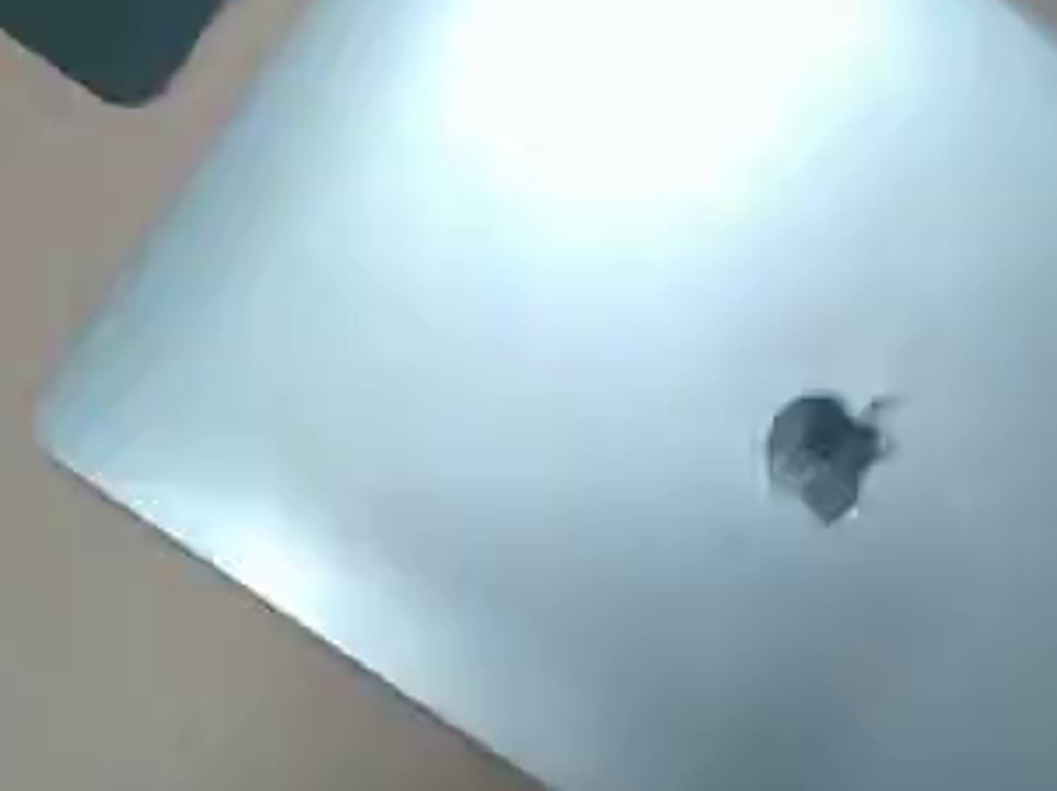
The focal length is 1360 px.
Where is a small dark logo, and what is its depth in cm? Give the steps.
Pixel: (824, 446)
Edges: (777, 414), (869, 471)
Apparent span = √((869 - 777)² + (471 - 414)²) = 108 px
Actual span ≈ 2.6 cm
Distance from the camera = focal length × actual span / apparent span = 1360 × 2.6 / 108 = 32.7 cm
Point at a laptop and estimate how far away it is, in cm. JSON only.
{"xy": [673, 330], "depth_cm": 32.0}
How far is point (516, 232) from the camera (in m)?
0.314
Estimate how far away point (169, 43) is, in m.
0.306
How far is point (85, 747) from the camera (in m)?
0.327
